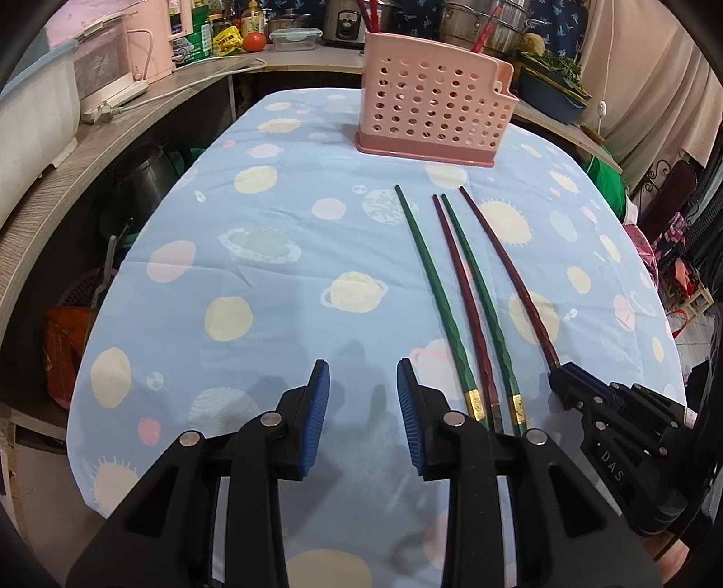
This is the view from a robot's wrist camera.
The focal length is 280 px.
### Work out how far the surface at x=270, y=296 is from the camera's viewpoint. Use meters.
0.183 meters

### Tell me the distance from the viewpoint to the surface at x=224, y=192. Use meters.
0.238 meters

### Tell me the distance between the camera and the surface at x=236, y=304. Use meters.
0.177 meters

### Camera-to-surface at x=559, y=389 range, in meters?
0.156 meters

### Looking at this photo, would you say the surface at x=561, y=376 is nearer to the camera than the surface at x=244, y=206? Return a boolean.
true

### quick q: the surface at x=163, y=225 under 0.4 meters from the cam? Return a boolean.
true

